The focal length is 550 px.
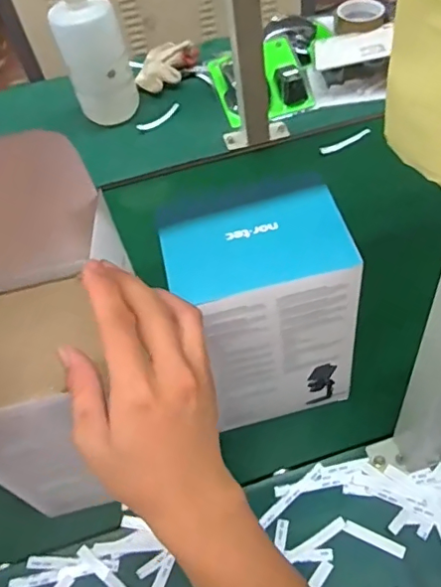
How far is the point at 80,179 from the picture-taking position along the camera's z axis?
1.284ft

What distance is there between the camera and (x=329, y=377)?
0.555 meters

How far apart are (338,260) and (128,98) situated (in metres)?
0.663

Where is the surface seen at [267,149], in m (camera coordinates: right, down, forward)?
(0.076, -0.229, 0.881)

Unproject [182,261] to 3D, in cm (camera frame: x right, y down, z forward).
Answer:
(-3.0, -2.5, 45.0)

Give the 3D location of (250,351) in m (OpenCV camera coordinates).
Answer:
(0.027, 0.050, 0.479)

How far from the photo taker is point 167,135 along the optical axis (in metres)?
0.932

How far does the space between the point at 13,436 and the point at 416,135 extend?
0.345 m

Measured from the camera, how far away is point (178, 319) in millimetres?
360

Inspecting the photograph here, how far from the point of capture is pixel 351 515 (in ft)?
1.689

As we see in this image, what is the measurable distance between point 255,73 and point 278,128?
125 millimetres

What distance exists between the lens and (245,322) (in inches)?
17.57

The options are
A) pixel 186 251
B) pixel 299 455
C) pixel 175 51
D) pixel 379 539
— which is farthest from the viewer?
pixel 175 51

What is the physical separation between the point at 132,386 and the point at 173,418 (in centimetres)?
3.0

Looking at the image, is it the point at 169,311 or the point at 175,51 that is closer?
the point at 169,311

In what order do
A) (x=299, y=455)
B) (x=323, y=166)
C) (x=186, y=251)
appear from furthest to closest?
(x=323, y=166), (x=299, y=455), (x=186, y=251)

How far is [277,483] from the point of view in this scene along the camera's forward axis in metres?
0.550

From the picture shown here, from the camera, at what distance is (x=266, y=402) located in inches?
22.40

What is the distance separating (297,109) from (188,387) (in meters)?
0.699

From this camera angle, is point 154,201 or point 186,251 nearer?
point 186,251

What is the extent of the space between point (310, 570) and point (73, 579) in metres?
0.220

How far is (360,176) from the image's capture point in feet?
2.609

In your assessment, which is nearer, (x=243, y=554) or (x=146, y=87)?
(x=243, y=554)
